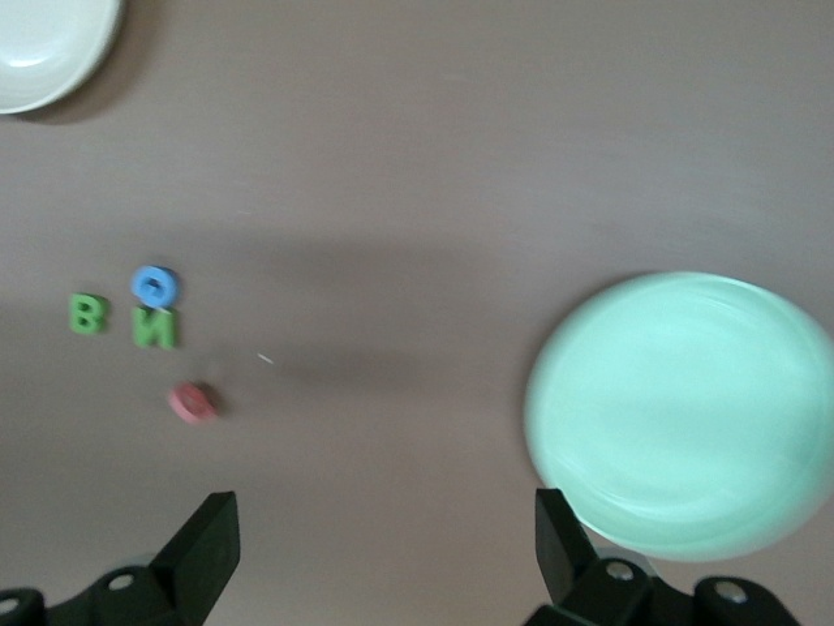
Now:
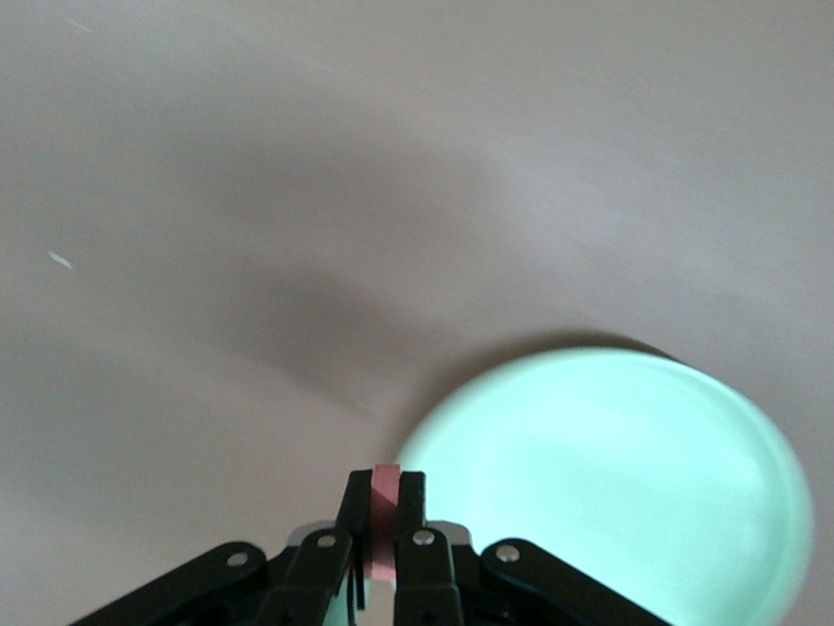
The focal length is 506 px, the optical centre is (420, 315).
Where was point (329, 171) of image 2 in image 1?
[413, 238]
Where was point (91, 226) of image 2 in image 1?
[277, 328]
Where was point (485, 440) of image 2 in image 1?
[577, 375]
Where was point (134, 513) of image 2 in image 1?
[356, 516]
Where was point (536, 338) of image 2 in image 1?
[585, 294]
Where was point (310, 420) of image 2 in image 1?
[454, 406]
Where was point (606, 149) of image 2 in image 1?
[581, 158]
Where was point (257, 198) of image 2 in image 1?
[374, 272]
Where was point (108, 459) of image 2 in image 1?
[328, 483]
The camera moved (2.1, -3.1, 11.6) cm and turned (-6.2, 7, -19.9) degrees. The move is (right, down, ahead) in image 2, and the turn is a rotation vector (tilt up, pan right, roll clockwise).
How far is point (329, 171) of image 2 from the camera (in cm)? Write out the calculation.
Same point in image 1: (413, 238)
Lens distortion: small
With the camera's turn undone = (413, 238) rotated by (6.2, -7, 19.9) degrees = (388, 173)
Disparity in x = 388 - 329 = 59 px
Pixels from centre = 388 - 420 = -32 px
Depth = (focal length × move right - pixels from centre × move ahead) / disparity = (506 × 2.1 - (-32) × 11.6) / 59 = (1062.6 - (-371.2)) / 59 = 1433.8 / 59 = 24.3 cm
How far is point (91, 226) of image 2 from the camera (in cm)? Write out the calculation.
Same point in image 1: (277, 328)
Lens distortion: small
With the camera's turn undone = (277, 328) rotated by (6.2, -7, 19.9) degrees = (221, 210)
Disparity in x = 221 - 91 = 130 px
Pixels from centre = 221 - 420 = -199 px
Depth = (focal length × move right - pixels from centre × move ahead) / disparity = (506 × 2.1 - (-199) × 11.6) / 130 = (1062.6 - (-2308.4)) / 130 = 3371 / 130 = 25.9 cm
